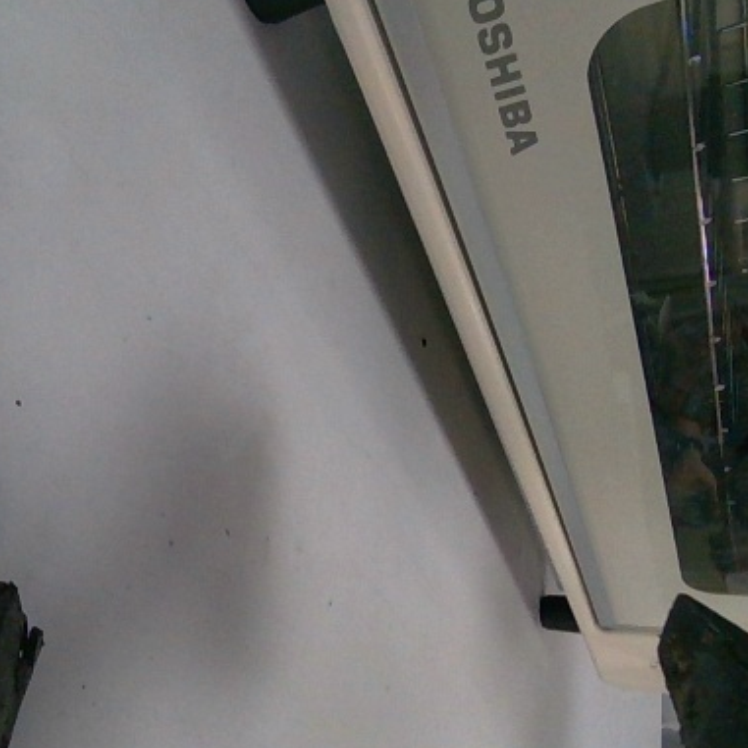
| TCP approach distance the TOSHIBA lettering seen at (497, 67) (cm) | 9.9 |
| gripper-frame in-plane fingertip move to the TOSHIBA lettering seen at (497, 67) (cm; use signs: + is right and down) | +3.9, -6.2 |
